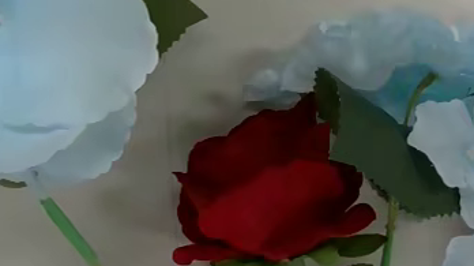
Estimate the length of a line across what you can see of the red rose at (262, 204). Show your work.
Real size ≈ 5.7 cm
Endpoints: (233, 130), (283, 258)
Apparent size = √((283 − 233)² + (258 − 130)²) = 137 px
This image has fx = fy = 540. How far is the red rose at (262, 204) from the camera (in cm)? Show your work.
Depth = focal length × real size / apparent size = 540 × 5.7 / 137 = 22.5 cm
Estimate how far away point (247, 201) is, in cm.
20.9
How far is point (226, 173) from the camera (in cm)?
21.4
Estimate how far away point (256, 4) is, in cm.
29.0
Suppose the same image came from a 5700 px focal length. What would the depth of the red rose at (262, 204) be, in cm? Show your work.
Depth = focal length × real size / apparent size = 5700 × 5.7 / 137 = 237.2 cm
